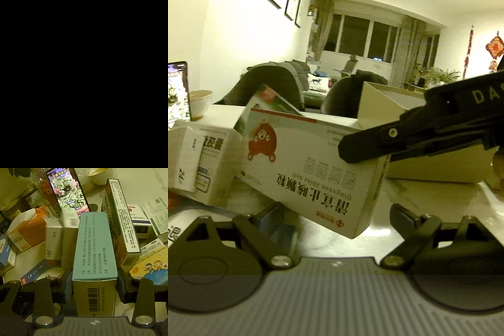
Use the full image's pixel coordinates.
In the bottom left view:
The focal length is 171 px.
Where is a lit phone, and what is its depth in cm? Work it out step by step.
Location: (68, 187)
Edges: (55, 196), (81, 184)
Size in the image = sqrt((81 - 55)^2 + (196 - 184)^2) = 29 px
True size ≈ 7.4 cm
Depth = focal length * true size / size in the image = 171 * 7.4 / 29 = 43.6 cm
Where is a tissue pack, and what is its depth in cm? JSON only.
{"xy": [27, 230], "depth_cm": 44.7}
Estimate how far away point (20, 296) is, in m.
0.076
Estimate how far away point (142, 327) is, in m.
0.055
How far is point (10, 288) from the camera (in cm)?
7.5
